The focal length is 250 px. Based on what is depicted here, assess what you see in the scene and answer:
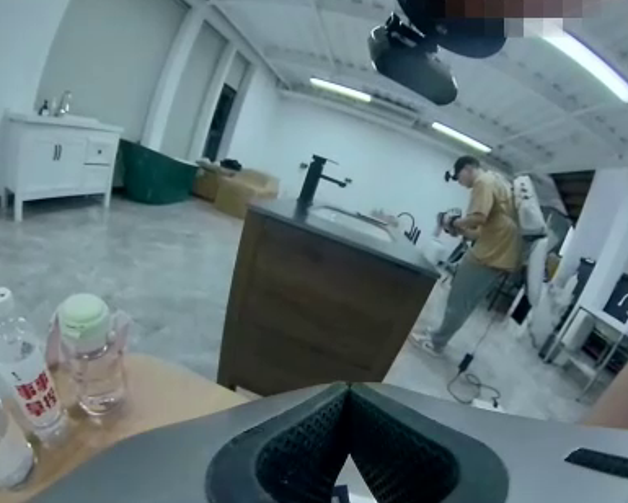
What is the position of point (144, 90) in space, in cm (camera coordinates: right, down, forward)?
(-221.9, -206.4, 260.3)

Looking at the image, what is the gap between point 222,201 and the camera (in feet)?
11.60

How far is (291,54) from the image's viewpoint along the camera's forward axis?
387.1cm

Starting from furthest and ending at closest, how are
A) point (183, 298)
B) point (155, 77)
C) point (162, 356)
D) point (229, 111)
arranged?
point (229, 111) > point (155, 77) > point (183, 298) > point (162, 356)

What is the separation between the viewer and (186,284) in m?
1.52

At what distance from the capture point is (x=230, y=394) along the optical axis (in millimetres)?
411

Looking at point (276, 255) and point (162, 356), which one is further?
point (162, 356)

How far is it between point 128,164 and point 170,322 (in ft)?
7.62

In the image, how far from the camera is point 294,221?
0.55 meters

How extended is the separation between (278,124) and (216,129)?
1.27 meters

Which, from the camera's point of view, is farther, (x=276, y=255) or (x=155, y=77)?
(x=155, y=77)

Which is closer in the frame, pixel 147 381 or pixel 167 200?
pixel 147 381

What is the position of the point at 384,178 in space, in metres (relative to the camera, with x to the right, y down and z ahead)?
(1.402, -1.492, 4.789)

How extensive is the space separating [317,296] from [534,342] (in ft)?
10.46

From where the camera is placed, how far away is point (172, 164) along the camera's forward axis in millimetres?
2702

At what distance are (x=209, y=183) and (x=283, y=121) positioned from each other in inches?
89.38

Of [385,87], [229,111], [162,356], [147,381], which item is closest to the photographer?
[147,381]

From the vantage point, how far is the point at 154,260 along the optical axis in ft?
5.43

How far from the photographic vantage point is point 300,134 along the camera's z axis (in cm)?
488.0

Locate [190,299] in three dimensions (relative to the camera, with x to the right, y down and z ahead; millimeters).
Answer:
(-740, 279, 1393)

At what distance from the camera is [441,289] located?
11.382ft

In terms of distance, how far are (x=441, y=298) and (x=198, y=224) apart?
322.0 cm

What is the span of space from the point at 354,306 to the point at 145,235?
2103mm
